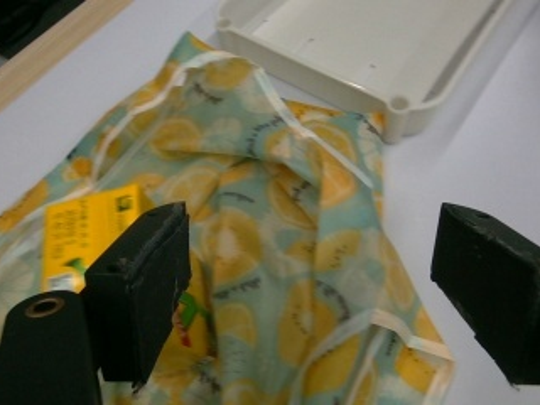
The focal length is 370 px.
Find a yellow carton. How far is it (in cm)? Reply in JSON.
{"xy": [90, 220], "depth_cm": 14.6}
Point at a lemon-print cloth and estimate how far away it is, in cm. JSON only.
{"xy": [318, 331], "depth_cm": 17.0}
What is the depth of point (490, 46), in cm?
31.1
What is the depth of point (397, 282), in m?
0.19
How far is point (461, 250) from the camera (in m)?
0.09
